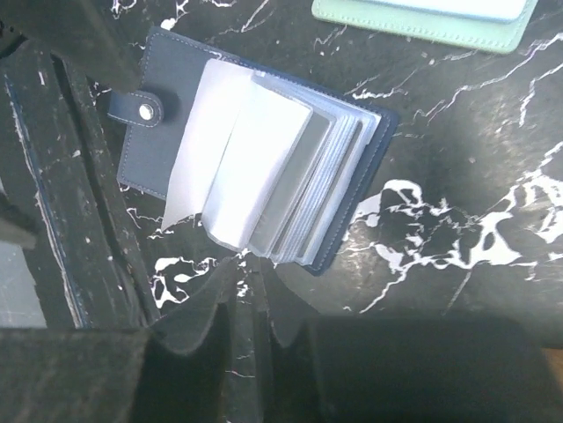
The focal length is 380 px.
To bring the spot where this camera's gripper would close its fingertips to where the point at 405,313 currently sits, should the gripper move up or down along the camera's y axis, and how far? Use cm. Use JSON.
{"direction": "down", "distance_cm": 4.0}

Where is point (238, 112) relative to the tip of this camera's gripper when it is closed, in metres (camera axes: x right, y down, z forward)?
(-0.005, -0.078, 0.077)

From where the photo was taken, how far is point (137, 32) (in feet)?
0.889

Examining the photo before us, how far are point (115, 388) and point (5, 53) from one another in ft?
1.364

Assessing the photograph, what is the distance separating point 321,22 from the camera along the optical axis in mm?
221

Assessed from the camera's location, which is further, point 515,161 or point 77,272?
point 77,272

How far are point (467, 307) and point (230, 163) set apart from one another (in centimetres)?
15.5

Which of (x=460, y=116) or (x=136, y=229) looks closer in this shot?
(x=460, y=116)

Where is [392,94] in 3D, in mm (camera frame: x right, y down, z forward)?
(60, -63, 213)

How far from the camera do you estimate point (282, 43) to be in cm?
23.2

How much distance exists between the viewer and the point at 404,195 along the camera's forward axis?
219 mm

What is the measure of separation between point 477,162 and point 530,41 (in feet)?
0.191

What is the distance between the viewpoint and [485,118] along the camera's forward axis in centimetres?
19.9

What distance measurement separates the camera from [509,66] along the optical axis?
192 millimetres

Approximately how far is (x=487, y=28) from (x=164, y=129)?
0.608 feet

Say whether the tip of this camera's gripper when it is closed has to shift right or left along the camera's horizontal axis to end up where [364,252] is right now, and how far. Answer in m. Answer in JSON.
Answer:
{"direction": "right", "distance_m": 0.070}

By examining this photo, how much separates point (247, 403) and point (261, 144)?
0.639 ft

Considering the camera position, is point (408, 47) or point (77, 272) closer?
point (408, 47)

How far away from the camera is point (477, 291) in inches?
8.35

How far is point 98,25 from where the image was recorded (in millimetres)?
124

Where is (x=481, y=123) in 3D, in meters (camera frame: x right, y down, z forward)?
(0.100, -0.044, 0.200)

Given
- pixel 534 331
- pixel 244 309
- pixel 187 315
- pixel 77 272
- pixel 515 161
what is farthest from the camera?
pixel 77 272

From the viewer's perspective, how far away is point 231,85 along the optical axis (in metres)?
0.227

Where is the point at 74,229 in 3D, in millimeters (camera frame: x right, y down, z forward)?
(-190, 17, 333)

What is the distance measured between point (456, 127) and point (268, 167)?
0.099m

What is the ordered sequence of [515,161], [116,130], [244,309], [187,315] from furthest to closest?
[116,130] > [244,309] > [515,161] > [187,315]

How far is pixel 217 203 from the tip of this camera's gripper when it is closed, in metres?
0.090
